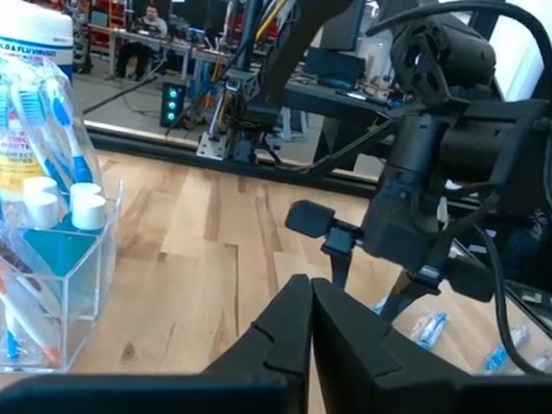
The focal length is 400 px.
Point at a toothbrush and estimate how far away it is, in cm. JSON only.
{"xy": [82, 172], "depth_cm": 21.9}
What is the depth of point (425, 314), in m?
0.329
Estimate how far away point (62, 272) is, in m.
0.195
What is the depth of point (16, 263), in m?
0.159
